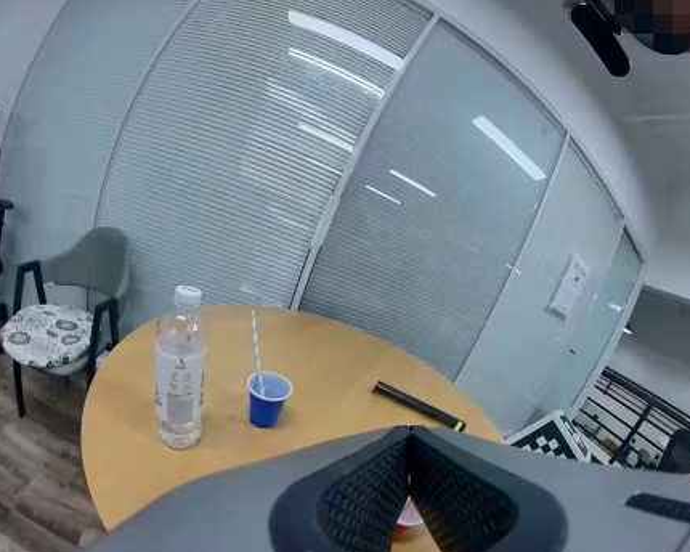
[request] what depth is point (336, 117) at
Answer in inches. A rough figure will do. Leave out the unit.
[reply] 40
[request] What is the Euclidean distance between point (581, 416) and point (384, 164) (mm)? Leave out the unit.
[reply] 3582
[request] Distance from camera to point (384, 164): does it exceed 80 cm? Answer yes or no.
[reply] Yes
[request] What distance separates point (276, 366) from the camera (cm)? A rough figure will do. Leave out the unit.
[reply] 58
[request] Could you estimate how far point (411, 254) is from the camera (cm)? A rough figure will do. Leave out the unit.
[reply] 117
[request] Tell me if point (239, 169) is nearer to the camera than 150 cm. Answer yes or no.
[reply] Yes
